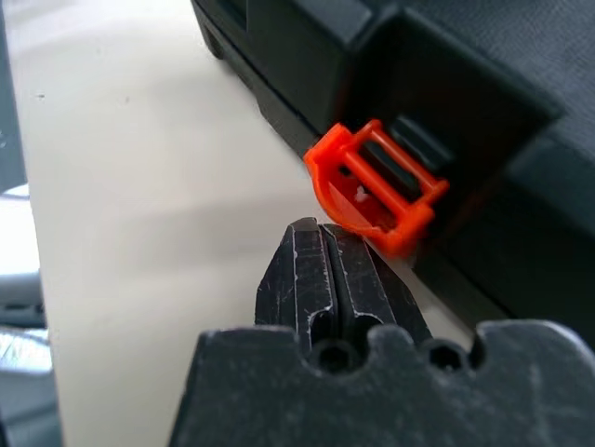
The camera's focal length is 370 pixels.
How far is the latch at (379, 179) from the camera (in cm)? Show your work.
True size ≈ 2.0 cm
Edge pixels: (339, 225), (405, 151)
Apparent size = √((405 − 339)² + (225 − 151)²) = 99 px
Distance from the camera = focal length × true size / apparent size = 370 × 2.0 / 99 = 7.5 cm
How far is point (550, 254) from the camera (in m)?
0.06
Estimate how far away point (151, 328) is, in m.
0.10
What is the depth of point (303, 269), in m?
0.07
